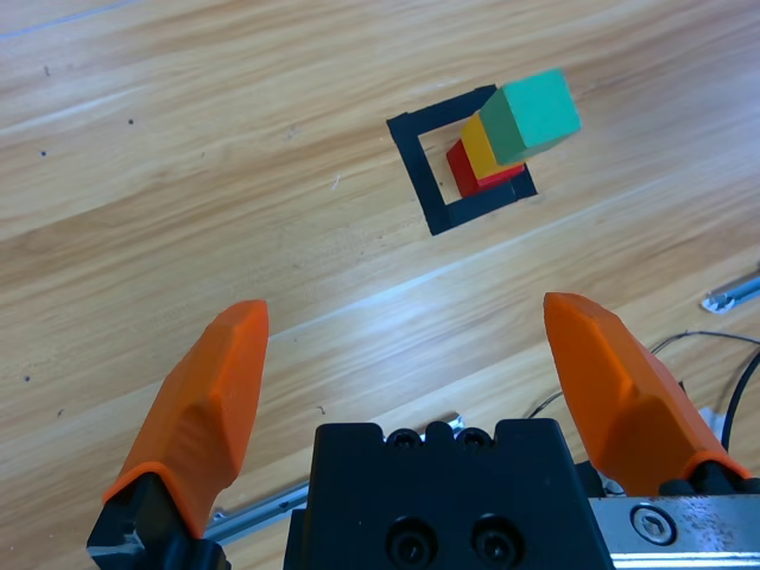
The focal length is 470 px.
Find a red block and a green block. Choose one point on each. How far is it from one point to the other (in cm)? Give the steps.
Red block: at (470, 187), depth: about 37.2 cm
Green block: at (529, 115), depth: about 27.7 cm
Gap across the image: about 2.7 cm
Depth gap = 37.2 - 27.7 = 9.5 cm
Straight-line distance = sqrt(gap across the image^2 + depth gap^2) = sqrt(2.7^2 + 9.5^2) = 9.9 cm
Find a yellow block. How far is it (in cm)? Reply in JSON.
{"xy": [479, 149], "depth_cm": 33.0}
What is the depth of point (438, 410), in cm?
38.2
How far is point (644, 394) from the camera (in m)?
0.095
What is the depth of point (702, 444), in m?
0.083
